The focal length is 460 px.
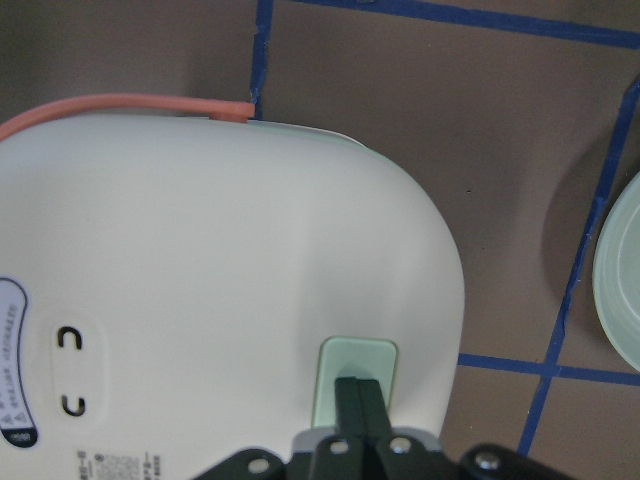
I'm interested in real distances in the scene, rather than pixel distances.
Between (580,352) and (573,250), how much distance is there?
3.26 inches

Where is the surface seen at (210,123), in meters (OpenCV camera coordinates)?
(-0.038, -0.041, 0.160)

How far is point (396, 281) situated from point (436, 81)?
199 millimetres

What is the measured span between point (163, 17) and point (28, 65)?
95 millimetres

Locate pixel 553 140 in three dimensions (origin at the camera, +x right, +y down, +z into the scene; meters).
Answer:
(0.156, -0.068, 0.311)

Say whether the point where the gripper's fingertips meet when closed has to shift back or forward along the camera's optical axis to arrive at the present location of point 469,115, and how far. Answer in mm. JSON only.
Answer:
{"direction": "forward", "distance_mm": 147}

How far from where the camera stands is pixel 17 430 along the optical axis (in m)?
0.159

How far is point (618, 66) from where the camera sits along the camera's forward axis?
299 mm

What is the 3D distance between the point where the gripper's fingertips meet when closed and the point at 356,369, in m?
0.018

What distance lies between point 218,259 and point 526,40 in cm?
25.8

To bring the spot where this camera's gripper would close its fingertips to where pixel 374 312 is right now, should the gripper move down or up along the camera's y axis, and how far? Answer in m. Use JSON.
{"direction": "up", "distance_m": 0.035}

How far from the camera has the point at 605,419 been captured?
0.368m

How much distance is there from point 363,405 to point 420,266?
4.7 centimetres

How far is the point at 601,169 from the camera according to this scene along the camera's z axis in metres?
0.316

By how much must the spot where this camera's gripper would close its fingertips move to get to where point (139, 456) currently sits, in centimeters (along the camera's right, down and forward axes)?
(-7.6, 1.7, 0.1)

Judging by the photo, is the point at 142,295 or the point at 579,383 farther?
the point at 579,383

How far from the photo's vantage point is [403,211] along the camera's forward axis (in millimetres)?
152

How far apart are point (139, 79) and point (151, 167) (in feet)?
0.618

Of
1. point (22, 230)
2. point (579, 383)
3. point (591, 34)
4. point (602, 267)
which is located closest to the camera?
point (22, 230)

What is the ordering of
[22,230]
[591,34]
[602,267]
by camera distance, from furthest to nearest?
1. [602,267]
2. [591,34]
3. [22,230]

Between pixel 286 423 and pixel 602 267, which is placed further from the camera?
pixel 602 267

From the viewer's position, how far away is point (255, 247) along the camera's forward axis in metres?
0.147

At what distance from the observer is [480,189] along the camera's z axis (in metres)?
0.321

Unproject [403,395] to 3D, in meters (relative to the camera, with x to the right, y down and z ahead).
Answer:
(0.028, 0.052, 0.156)

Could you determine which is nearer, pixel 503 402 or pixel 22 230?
pixel 22 230

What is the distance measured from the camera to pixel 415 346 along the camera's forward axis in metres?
0.153

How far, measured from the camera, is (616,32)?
0.293 metres
